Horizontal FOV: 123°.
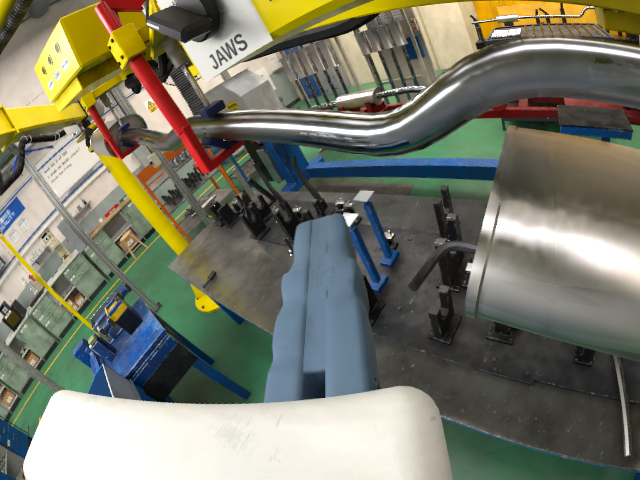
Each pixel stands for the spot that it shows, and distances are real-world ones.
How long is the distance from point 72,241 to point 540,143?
335.2cm

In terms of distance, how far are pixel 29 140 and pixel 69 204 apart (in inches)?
195.69

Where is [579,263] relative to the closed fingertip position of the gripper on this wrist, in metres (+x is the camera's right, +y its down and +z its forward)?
(0.182, 0.018, 0.019)

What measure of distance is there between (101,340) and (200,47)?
68.44 inches

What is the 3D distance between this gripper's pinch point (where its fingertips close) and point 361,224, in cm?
119.4

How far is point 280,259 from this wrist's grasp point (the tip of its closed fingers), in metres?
1.290

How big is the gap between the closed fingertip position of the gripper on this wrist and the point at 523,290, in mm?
157

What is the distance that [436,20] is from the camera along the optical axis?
449.0 cm

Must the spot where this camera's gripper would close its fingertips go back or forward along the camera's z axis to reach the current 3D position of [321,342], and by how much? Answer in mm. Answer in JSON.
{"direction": "back", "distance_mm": 61}

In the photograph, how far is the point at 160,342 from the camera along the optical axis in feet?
4.266

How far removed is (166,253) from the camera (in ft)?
13.658

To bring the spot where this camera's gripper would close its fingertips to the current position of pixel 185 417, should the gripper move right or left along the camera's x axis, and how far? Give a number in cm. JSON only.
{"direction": "left", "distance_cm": 3.2}

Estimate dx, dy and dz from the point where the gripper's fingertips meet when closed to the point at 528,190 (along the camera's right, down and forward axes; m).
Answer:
(0.170, -0.040, 0.066)

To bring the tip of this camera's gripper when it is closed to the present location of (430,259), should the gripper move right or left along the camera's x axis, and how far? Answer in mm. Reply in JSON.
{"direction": "right", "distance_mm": 99}

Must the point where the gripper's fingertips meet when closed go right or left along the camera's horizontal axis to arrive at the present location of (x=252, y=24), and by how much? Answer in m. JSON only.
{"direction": "left", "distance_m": 0.040}

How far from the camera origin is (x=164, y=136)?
632 mm

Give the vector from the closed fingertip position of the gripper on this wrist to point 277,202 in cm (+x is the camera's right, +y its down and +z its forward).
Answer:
(-27.2, -23.7, 174.1)

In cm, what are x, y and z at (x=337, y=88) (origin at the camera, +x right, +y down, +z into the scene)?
(42.9, -371.6, 669.3)

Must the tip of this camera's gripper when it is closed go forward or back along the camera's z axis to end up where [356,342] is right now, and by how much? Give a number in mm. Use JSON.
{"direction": "back", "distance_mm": 65}

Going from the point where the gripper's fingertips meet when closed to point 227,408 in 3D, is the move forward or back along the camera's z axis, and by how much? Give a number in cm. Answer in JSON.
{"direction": "back", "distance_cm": 8.1}
